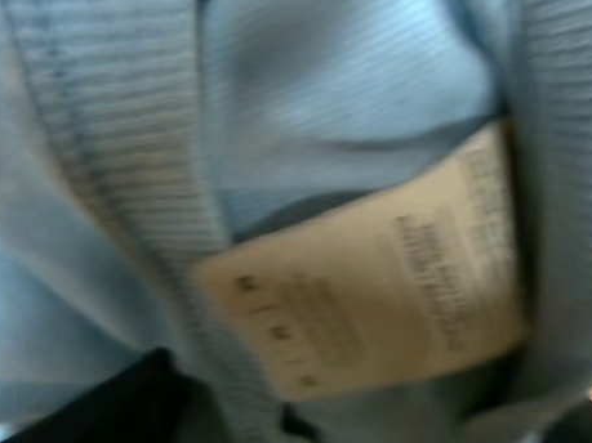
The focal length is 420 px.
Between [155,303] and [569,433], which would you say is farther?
[155,303]

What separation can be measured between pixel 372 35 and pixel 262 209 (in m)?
0.04

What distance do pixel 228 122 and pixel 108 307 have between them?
5.2 centimetres

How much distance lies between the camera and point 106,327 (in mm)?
103

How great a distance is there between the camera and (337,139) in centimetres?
7.8

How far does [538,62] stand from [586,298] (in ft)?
0.14

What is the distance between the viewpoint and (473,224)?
7.5 centimetres

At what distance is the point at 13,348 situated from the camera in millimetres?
110

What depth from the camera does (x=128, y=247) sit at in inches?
3.57

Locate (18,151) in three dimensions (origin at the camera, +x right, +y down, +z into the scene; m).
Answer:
(-0.050, -0.013, 0.083)

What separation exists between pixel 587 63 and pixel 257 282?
0.07 meters

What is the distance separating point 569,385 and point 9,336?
0.13 meters

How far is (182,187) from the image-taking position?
81 mm

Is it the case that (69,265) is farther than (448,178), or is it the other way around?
(69,265)

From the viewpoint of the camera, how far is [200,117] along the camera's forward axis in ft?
0.26

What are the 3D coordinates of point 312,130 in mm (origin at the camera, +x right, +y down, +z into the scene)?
(3, -17, 78)

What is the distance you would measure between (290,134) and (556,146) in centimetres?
4.7

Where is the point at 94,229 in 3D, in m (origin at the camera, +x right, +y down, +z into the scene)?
(-0.040, 0.002, 0.090)

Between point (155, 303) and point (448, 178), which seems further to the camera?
point (155, 303)

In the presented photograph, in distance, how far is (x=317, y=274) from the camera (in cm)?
8.3

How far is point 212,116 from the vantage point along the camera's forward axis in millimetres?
79
